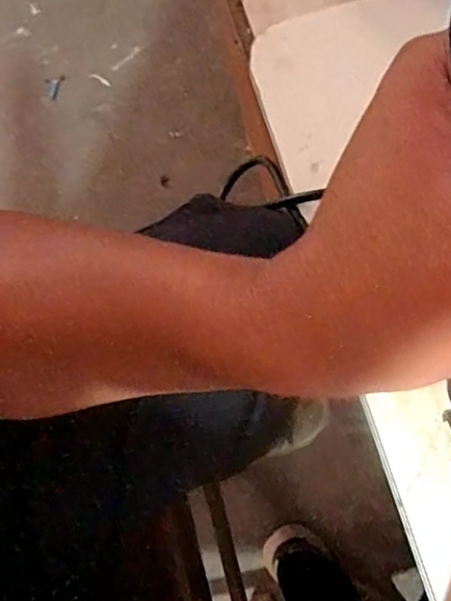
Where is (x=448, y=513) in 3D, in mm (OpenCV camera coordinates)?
(121, 115, 308)

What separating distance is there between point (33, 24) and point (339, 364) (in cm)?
125.2

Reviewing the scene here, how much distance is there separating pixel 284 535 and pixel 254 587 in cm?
10.6

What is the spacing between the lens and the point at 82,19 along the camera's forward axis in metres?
1.224

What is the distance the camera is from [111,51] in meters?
1.202

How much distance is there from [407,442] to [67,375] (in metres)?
0.182

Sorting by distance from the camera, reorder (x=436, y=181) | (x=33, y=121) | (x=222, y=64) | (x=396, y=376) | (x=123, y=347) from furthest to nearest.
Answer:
1. (x=33, y=121)
2. (x=222, y=64)
3. (x=123, y=347)
4. (x=396, y=376)
5. (x=436, y=181)

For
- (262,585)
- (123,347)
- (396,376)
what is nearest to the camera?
(396,376)

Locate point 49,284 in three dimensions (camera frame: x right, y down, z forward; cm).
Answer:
(-6.5, -0.6, 24.9)

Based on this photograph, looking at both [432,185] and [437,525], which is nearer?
[432,185]

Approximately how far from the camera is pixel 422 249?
4.94 inches

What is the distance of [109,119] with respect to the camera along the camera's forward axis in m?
1.169

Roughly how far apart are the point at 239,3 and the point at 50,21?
928 mm

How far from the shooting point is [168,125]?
1.131 meters

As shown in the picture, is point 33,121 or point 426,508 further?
point 33,121

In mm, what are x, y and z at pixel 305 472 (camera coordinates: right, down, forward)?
(138, 285, 986)

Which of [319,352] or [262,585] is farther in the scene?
[262,585]

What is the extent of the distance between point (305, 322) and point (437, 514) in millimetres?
208

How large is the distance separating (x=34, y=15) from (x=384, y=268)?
1269mm

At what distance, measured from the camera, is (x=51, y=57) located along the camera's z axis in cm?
121.5

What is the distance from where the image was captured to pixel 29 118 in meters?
1.208

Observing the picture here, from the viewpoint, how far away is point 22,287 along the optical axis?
0.841ft

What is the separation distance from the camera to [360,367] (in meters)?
0.156
